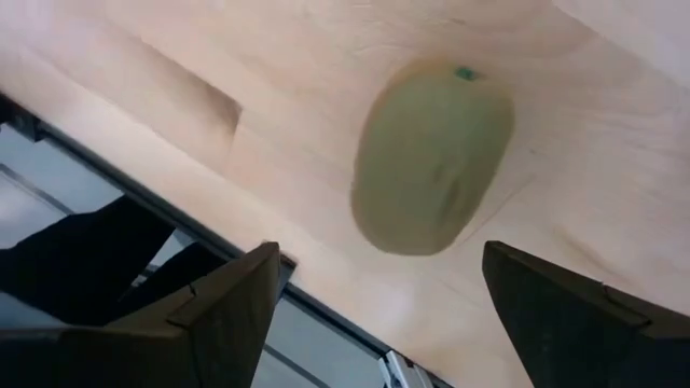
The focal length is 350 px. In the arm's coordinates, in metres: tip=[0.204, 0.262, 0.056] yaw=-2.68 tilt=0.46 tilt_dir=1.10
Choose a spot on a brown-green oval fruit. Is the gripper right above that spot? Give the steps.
Brown-green oval fruit: pixel (439, 123)
Going straight down, the gripper lands at: (418, 169)
Error right in the image ≈ 0.005 m
Error up in the image ≈ 0.022 m
Image right, in the arm's axes = (cos(yaw), sin(yaw)) = (cos(-2.68), sin(-2.68)) = (-0.895, -0.445)
Image up, in the arm's axes = (-sin(yaw), cos(yaw)) = (0.445, -0.895)
Move = error right × image right + error up × image up = 0.005 × (-0.895, -0.445) + 0.022 × (0.445, -0.895) = (0.005, -0.022) m
New position = tip + move = (0.204, 0.262) + (0.005, -0.022) = (0.209, 0.240) m
Length of the move = √(0.005² + (-0.022)²) = 0.023 m
Lined up (within 0.02 m)? 0.023 ≥ 0.02, so no
